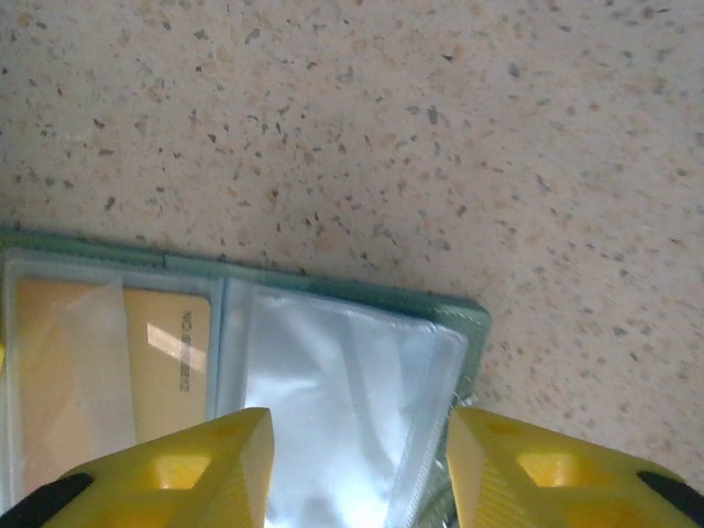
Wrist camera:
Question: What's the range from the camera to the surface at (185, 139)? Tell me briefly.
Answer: I'd estimate 0.121 meters.

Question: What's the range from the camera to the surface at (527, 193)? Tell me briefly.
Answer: I'd estimate 0.132 meters.

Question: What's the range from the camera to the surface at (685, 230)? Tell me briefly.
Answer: I'd estimate 0.139 meters.

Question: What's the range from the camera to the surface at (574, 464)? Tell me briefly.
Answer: I'd estimate 0.068 meters.

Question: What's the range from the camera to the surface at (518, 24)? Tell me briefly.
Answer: I'd estimate 0.120 meters.

